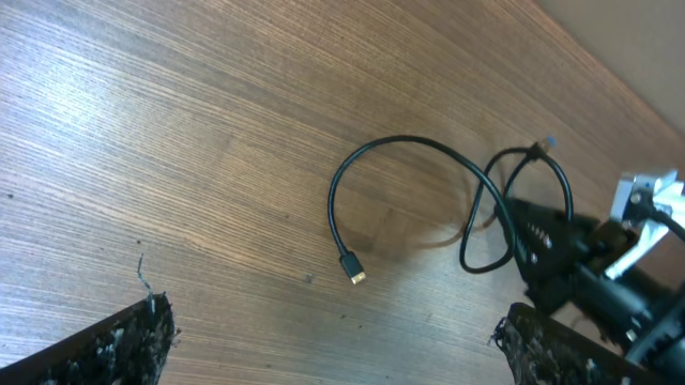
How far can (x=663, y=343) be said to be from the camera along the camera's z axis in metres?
0.244

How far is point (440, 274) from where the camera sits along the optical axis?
1.263 ft

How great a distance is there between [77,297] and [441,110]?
364 mm

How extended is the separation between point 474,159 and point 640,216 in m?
0.163

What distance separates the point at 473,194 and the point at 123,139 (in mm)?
342

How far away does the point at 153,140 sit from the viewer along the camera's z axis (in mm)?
272

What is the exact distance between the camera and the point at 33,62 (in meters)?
0.241

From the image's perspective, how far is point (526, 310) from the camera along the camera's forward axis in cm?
8.7

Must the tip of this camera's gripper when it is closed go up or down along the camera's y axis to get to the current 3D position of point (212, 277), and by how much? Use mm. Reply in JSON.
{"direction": "down", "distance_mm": 39}

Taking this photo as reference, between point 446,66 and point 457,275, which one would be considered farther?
point 457,275

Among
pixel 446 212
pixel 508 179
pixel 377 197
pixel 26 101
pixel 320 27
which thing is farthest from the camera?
pixel 508 179

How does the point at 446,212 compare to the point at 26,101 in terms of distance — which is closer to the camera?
the point at 26,101

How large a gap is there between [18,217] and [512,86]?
1.549ft

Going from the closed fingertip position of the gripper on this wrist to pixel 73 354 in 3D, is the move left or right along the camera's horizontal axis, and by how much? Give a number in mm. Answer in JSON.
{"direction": "left", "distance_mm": 47}

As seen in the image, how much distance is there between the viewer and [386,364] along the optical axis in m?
0.372

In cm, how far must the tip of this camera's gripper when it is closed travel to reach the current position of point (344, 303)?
26.2

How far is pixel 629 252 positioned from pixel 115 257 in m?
0.396

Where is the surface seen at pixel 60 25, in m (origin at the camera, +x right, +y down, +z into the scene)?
(-0.201, -0.120, 0.244)

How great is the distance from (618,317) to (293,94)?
0.313 meters

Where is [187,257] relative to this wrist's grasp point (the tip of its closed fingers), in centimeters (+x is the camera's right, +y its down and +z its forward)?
(-12.9, 2.0, 19.4)

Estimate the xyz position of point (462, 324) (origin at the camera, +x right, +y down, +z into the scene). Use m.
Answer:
(0.140, 0.154, 0.404)

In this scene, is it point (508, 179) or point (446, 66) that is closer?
point (446, 66)

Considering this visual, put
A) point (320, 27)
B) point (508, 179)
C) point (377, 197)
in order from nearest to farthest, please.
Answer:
point (320, 27) → point (377, 197) → point (508, 179)

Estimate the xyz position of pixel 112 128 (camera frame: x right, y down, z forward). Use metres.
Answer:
(-0.175, -0.049, 0.261)

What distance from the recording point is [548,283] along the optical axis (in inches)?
11.30

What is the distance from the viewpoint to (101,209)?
0.865ft

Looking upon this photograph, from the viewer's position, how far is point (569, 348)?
70 millimetres
